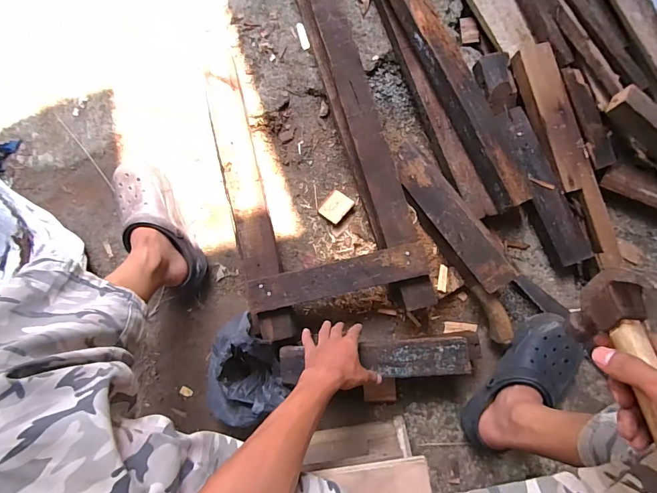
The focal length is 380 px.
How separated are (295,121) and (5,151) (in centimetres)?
63.3

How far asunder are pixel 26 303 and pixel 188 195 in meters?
0.396

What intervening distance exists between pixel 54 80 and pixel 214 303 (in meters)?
0.752

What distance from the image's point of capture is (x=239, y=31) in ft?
2.749

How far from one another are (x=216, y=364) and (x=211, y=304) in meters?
0.174

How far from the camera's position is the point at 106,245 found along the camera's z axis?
80.9 centimetres

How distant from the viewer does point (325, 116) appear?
828mm

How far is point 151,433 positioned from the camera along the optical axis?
1.233 ft

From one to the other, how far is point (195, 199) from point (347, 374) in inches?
18.89

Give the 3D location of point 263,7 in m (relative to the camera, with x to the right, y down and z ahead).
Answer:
(-0.143, -0.528, 0.846)

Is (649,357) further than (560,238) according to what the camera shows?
No

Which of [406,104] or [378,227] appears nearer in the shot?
[378,227]

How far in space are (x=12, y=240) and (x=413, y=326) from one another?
84.7 centimetres

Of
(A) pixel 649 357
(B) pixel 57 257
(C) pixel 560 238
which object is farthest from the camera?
(C) pixel 560 238

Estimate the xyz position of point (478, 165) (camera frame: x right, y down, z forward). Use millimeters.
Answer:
(278, -151, 711)

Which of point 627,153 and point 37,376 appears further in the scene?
point 627,153

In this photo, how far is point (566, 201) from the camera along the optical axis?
0.713 m

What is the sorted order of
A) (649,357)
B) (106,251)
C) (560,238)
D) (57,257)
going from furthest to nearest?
(106,251)
(560,238)
(57,257)
(649,357)

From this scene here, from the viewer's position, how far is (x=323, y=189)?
2.668ft

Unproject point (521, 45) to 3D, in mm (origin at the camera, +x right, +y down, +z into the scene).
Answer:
(379, -396, 755)

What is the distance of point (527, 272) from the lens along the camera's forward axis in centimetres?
74.7

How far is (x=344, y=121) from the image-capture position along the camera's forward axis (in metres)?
0.735

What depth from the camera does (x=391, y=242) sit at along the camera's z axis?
27.34 inches
